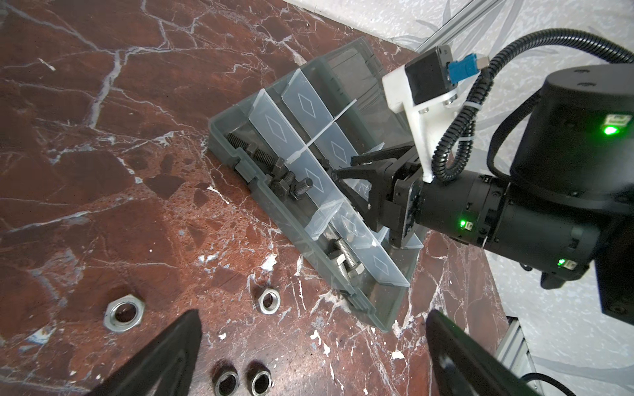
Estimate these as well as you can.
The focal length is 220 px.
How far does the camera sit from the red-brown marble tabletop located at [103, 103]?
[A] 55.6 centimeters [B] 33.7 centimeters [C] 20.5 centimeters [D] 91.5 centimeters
[C] 20.5 centimeters
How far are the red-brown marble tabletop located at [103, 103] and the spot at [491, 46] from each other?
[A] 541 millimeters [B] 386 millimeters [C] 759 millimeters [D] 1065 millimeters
[C] 759 millimeters
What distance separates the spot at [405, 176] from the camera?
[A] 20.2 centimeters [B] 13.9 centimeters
[A] 20.2 centimeters
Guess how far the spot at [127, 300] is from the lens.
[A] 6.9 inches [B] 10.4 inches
[A] 6.9 inches
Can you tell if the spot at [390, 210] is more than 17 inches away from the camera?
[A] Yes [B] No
[B] No
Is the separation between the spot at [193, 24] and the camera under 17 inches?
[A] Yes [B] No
[A] Yes
